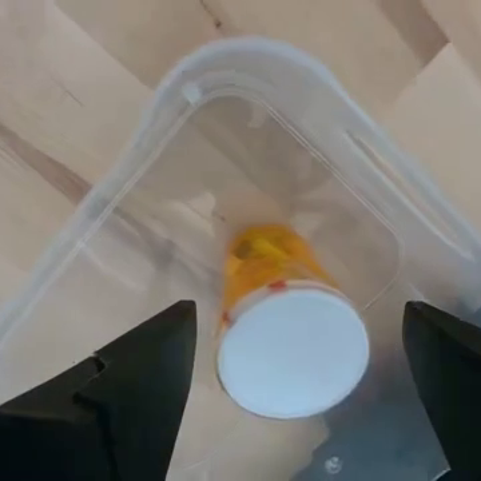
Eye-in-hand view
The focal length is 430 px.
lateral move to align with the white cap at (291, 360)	0.2cm to the left.
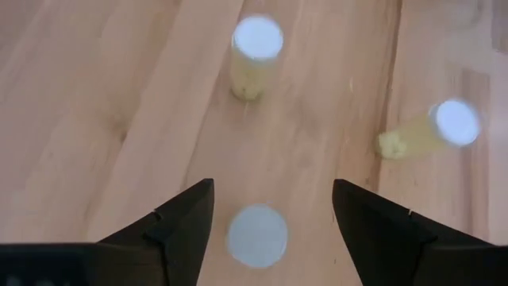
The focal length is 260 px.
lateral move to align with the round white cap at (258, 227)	0.8cm to the left.
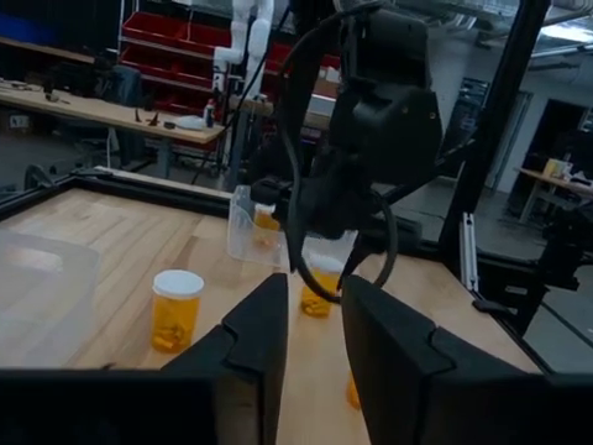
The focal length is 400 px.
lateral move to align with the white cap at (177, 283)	10.8cm to the left.
